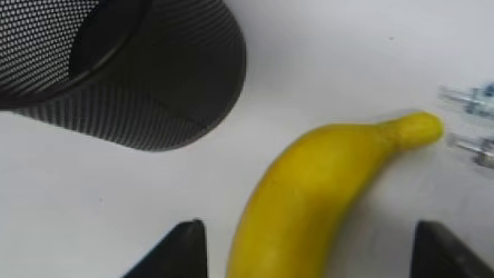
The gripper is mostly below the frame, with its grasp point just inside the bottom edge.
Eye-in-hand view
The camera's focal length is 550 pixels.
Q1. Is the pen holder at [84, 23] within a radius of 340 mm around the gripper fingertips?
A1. Yep.

